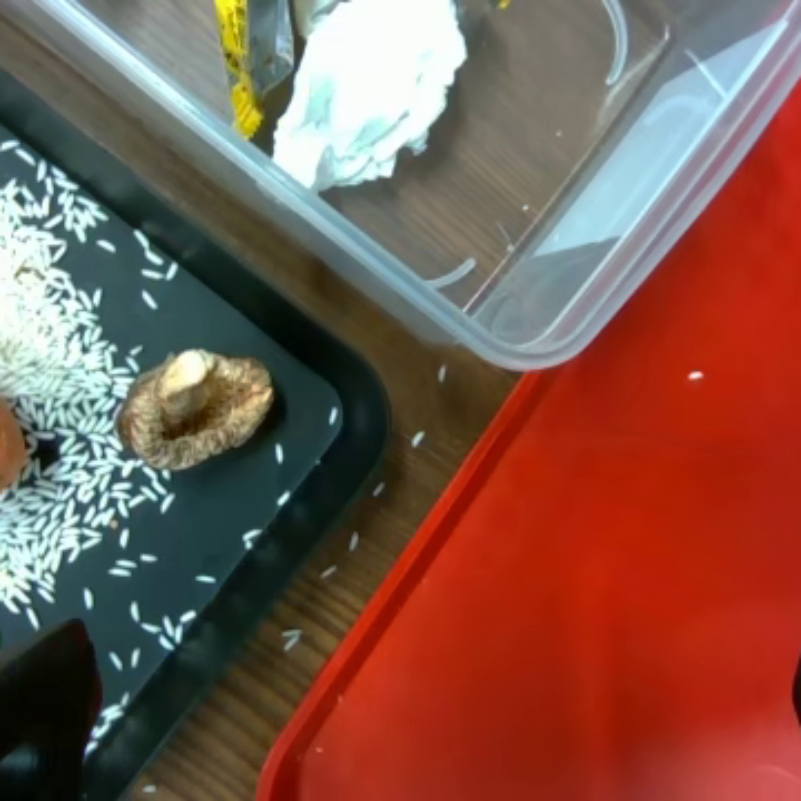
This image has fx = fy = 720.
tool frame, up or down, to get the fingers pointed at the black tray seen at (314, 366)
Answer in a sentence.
You'd move down.
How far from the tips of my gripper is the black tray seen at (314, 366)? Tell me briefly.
Looks like 16.6cm.
